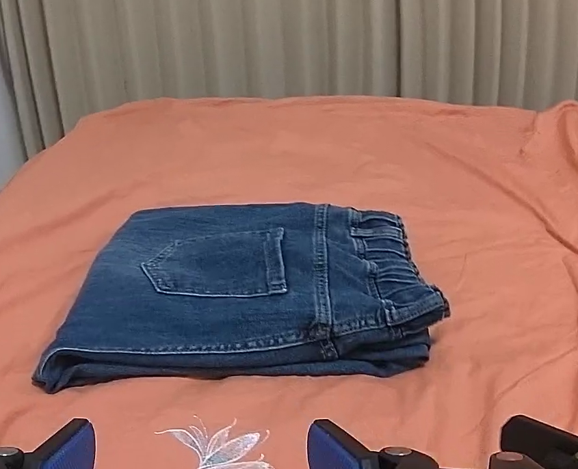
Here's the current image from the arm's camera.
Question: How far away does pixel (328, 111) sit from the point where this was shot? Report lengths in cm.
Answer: Around 112.9 cm.

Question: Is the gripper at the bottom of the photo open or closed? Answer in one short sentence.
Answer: The gripper looks open, with a gap between its fingers.

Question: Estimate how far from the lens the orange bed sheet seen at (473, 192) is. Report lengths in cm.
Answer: Around 81.1 cm.

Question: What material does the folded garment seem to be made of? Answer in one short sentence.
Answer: It seems to be made of denim.

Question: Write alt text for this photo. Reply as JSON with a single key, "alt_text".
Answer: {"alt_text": "A folded pair of blue jeans on an orange bed sheet, with beige curtains behind and parts of a gripper at the bottom edge."}

